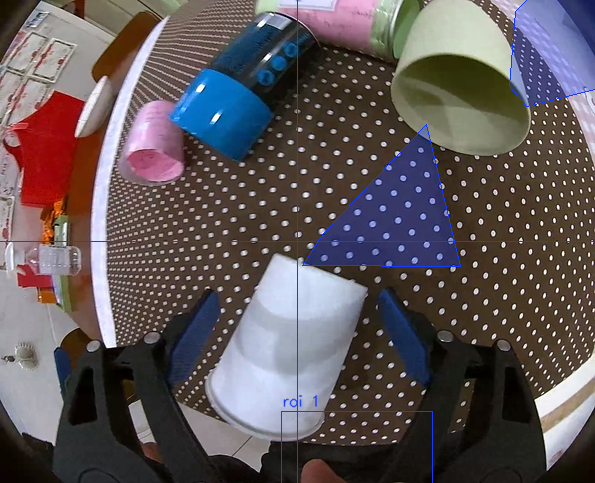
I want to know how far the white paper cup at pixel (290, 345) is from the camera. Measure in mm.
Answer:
About 92 mm from the camera.
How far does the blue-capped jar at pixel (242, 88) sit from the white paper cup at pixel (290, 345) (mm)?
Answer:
I get 142 mm.
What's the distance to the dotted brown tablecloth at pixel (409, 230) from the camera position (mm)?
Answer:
Looks like 129 mm.
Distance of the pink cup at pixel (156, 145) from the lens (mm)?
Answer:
It's about 154 mm away.
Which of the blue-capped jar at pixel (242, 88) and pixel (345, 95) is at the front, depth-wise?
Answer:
The blue-capped jar at pixel (242, 88), it seems.
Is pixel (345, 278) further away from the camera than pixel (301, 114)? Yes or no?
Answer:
No.
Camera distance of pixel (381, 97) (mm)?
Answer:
That's 139 mm.
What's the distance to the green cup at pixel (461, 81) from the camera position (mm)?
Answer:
110 mm.
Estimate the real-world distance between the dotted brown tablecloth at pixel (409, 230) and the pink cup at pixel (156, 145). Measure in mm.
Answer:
About 199 mm apart.
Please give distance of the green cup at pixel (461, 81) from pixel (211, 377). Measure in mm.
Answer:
Around 254 mm.
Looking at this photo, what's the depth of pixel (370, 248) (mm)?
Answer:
Pixel (370, 248) sits about 136 mm away.
